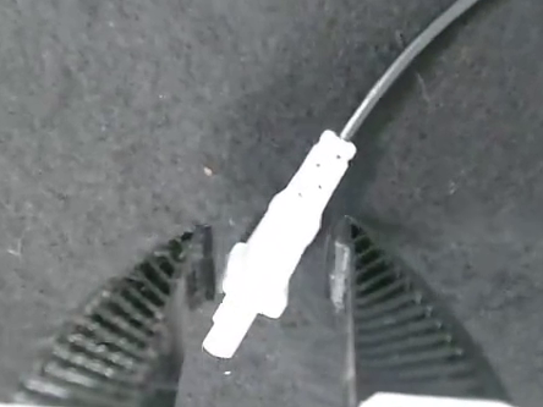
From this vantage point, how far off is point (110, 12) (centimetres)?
11.7 cm
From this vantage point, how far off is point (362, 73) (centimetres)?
11.4 cm
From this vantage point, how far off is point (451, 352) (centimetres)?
9.2 cm
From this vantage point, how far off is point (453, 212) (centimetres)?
12.1 cm
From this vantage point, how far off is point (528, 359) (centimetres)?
13.1 cm
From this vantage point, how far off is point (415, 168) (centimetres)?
11.9 cm
